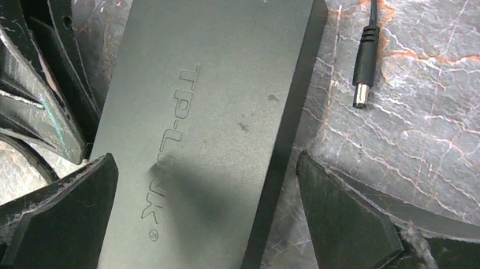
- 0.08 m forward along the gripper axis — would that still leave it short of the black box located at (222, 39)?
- no
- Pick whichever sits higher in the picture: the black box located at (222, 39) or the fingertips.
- the black box located at (222, 39)
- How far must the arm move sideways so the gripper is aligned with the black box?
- 0.007 m to the right
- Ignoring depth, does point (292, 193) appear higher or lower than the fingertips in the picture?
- lower
